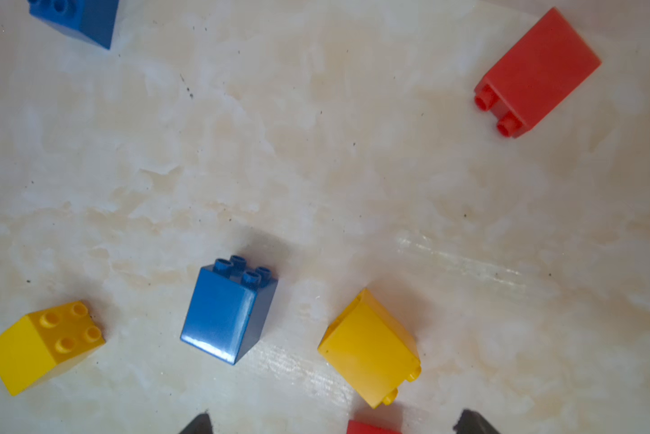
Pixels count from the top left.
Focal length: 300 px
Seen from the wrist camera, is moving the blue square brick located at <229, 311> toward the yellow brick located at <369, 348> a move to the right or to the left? Right
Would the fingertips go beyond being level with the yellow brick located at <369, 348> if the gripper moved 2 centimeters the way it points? No
